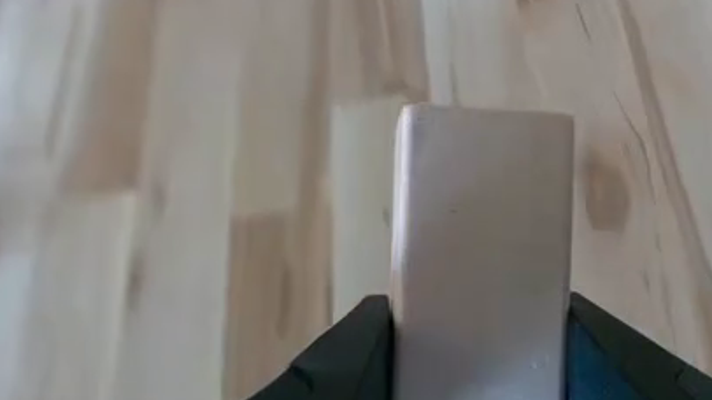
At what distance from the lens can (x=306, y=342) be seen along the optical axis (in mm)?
213

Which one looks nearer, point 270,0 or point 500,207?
point 500,207

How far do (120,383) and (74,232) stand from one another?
0.072 metres

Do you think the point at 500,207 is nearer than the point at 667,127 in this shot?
Yes

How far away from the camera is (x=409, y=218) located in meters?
0.091

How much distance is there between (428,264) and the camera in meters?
0.089

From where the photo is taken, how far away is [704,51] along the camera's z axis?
222 mm

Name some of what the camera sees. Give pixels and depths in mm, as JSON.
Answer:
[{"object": "pale natural-wood block", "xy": [483, 257], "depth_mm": 88}]

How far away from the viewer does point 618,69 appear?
8.97 inches

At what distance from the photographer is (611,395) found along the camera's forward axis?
0.069 metres

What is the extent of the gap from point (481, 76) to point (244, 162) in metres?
0.108

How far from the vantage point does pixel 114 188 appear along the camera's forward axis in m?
0.262

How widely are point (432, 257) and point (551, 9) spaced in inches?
7.80

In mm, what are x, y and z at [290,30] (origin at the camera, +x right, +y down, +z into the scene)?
(-30, -79, 276)

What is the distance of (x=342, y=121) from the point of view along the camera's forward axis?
249 millimetres

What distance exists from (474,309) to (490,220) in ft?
0.047

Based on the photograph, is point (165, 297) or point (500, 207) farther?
point (165, 297)

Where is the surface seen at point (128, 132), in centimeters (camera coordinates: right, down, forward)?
(-10.2, -3.0, 27.3)
